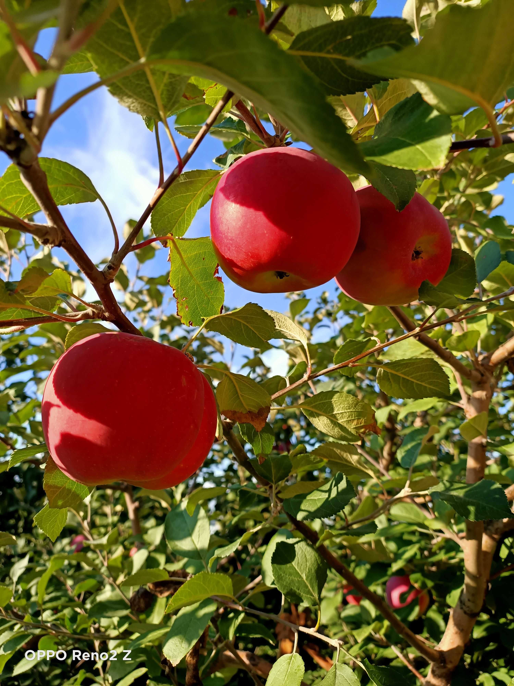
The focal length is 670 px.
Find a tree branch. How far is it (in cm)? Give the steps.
Pixel: (386, 345)
Opposite edges: (271, 396), (504, 294)
Size in pixels = sqrt((504 - 271)^2 + (396 - 294)^2) = 254 px
Physical size ≈ 16.1 cm
Distance = focal length * physical size / size in pixels = 670 * 16.1 / 254 = 42.5 cm
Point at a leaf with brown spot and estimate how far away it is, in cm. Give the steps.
Pixel: (243, 400)
Opposite edges: (221, 381), (265, 419)
Size in pixels = sqrt((265 - 221)^2 + (419 - 381)^2) = 58 px
Physical size ≈ 3.5 cm
Distance = focal length * physical size / size in pixels = 670 * 3.5 / 58 = 40.4 cm
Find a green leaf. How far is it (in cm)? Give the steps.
Pixel: (258, 78)
Opposite edges: (173, 23), (365, 165)
Size in pixels = sqrt((365 - 173)^2 + (165 - 23)^2) = 239 px
Physical size ≈ 7.5 cm
Distance = focal length * physical size / size in pixels = 670 * 7.5 / 239 = 21.0 cm
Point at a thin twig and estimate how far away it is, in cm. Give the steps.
Pixel: (162, 189)
Opposite edges: (106, 276), (230, 90)
Size in pixels = sqrt((230 - 106)^2 + (276 - 90)^2) = 224 px
Physical size ≈ 9.9 cm
Distance = focal length * physical size / size in pixels = 670 * 9.9 / 224 = 29.6 cm
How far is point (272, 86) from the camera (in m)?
0.208
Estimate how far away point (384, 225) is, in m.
0.365
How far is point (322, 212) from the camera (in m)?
0.308
